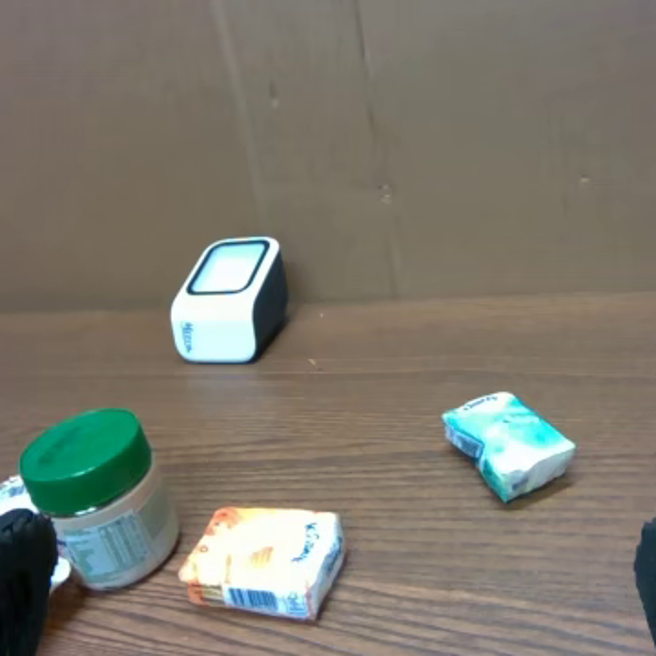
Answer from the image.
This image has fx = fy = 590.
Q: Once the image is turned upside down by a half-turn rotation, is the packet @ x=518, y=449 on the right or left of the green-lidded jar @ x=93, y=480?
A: left
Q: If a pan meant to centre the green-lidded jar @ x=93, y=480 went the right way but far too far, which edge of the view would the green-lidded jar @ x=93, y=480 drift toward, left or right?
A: right
